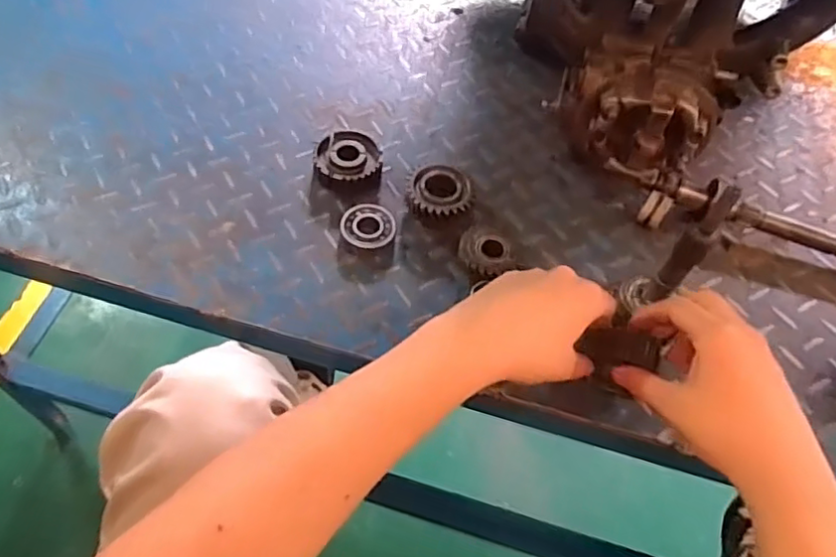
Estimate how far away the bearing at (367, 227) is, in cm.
57.6
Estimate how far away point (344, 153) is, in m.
0.61
